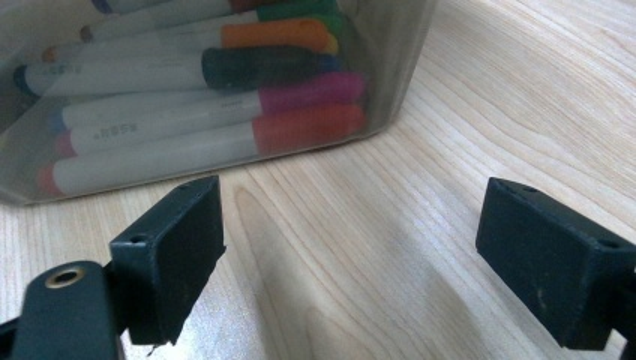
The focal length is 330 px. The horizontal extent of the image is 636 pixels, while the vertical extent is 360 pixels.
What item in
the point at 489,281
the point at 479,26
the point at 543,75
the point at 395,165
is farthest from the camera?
the point at 479,26

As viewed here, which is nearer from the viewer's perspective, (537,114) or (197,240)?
(197,240)

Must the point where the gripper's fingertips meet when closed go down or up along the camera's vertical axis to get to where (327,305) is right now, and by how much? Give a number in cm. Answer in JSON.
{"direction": "down", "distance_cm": 3.7}

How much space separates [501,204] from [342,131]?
7.4 centimetres

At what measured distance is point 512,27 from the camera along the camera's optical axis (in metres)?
0.20

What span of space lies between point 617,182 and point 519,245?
9.3 cm

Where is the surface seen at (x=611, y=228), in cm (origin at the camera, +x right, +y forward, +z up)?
(11.1, 12.3, -1.9)

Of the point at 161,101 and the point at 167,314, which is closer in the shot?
the point at 167,314

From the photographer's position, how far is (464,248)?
0.398ft

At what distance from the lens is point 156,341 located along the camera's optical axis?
65 millimetres

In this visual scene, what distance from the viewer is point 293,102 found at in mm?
138

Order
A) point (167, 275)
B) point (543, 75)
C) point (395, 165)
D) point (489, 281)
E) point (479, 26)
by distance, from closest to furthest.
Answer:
1. point (167, 275)
2. point (489, 281)
3. point (395, 165)
4. point (543, 75)
5. point (479, 26)

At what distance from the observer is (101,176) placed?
0.13 m

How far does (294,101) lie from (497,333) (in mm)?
113

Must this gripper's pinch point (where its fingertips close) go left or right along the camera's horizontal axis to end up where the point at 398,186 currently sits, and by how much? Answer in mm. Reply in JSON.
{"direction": "right", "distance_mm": 25}

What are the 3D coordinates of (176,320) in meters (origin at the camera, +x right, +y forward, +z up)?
(-0.030, 0.069, -0.030)

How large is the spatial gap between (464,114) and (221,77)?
4.52 inches

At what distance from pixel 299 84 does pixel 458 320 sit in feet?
0.35

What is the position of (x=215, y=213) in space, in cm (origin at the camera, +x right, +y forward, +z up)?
(-2.8, 8.9, -0.9)

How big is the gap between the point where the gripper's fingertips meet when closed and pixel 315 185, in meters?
0.03

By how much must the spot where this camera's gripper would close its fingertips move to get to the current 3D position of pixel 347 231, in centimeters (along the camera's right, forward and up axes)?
(0.3, 1.5, -1.4)

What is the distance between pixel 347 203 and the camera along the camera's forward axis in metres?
0.14

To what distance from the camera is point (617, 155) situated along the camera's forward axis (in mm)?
141

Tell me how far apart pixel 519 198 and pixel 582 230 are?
16 millimetres

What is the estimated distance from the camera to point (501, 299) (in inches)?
4.37

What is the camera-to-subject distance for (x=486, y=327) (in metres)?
0.11

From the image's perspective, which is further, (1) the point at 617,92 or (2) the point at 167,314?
(1) the point at 617,92
